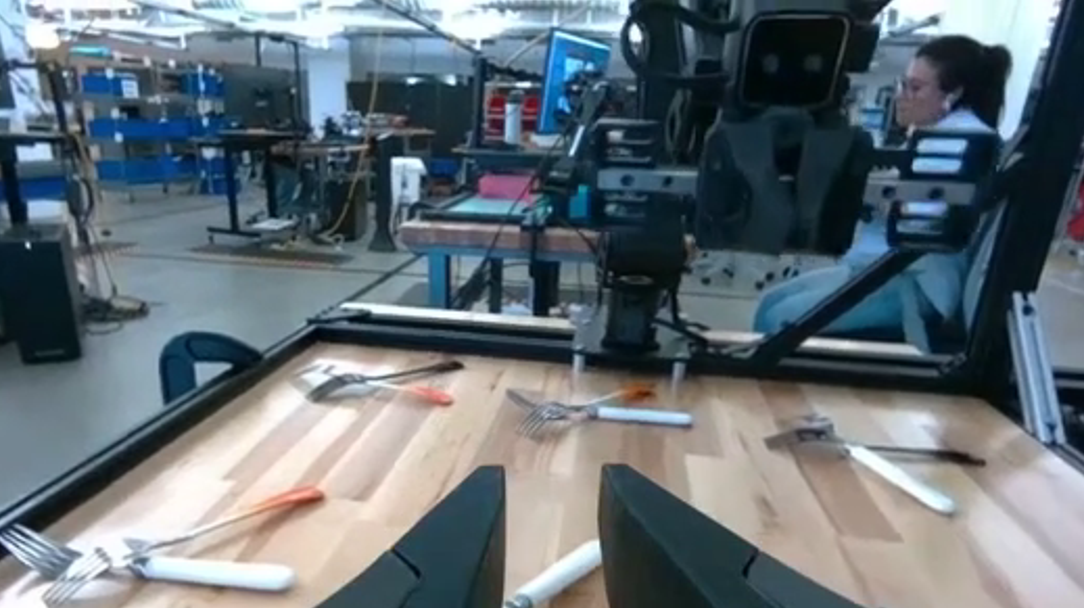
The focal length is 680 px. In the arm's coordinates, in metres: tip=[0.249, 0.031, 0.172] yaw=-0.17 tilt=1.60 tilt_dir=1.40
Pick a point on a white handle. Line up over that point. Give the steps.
White handle: pixel (218, 573)
Going straight down, the gripper lands: below the image
Offset right in the image ≈ -0.166 m
Offset up in the image ≈ 0.228 m
Image right, in the arm's axes = (cos(yaw), sin(yaw)) = (cos(-0.17), sin(-0.17)) = (0.986, -0.169)
Image up, in the arm's axes = (-sin(yaw), cos(yaw)) = (0.169, 0.986)
Move = offset right · image right + offset up · image up = -0.166 · (0.986, -0.169) + 0.228 · (0.169, 0.986) = (-0.125, 0.253) m
Target = tip + move = (0.249, 0.031) + (-0.125, 0.253) = (0.124, 0.284) m
Distance to move = √((-0.125)² + 0.253²) = 0.282 m
Lined up to begin with (within 0.02 m)? 0.282 ≥ 0.02, so no
